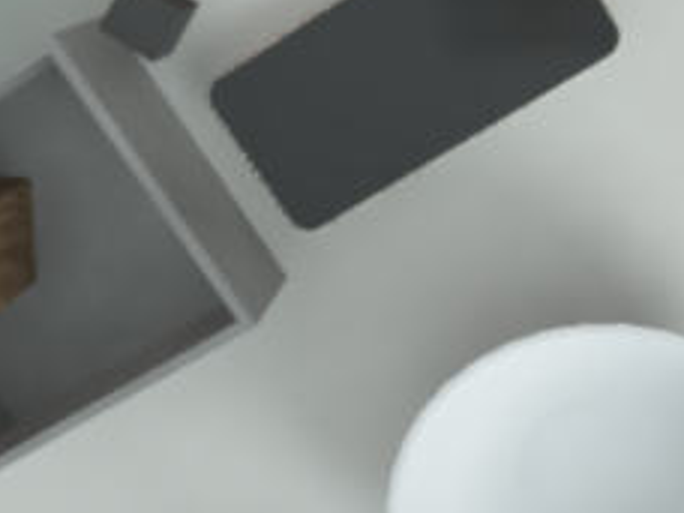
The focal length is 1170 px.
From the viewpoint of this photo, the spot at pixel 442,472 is 0.467 m away.
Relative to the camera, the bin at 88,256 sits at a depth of 0.482 m.
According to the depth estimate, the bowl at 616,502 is 0.477 m from the camera.
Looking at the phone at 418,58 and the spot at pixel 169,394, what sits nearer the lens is the phone at 418,58.
